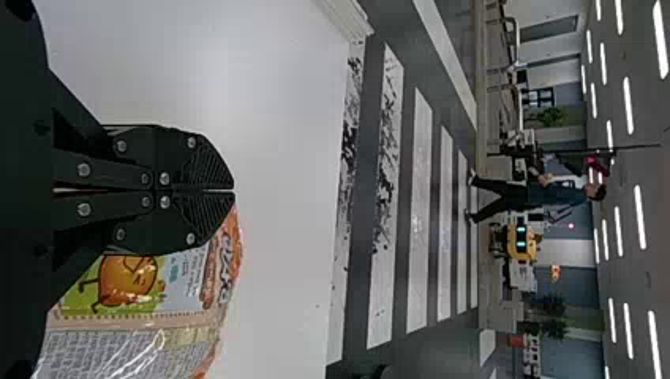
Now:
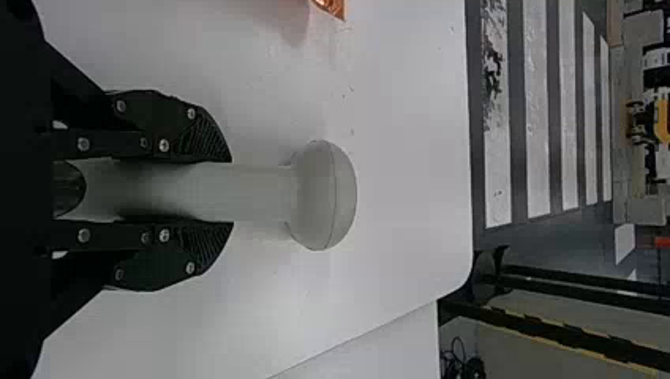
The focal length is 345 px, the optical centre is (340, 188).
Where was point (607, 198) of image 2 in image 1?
[474, 305]
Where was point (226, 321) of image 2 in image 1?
out of view
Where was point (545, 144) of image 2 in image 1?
[425, 261]
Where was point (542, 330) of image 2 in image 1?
out of view
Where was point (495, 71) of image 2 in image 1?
[386, 199]
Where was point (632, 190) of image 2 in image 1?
[493, 296]
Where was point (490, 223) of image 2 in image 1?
[371, 343]
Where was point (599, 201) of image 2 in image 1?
[467, 309]
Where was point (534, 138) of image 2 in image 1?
[416, 256]
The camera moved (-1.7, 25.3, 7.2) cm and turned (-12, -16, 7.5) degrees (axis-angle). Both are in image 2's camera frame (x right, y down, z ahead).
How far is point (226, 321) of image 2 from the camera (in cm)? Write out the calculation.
Same point in image 1: out of view, so can't triangulate
Depth ≈ 21.9 cm
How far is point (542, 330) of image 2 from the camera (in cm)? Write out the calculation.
Same point in image 1: out of view, so can't triangulate
Depth ≈ 110.1 cm
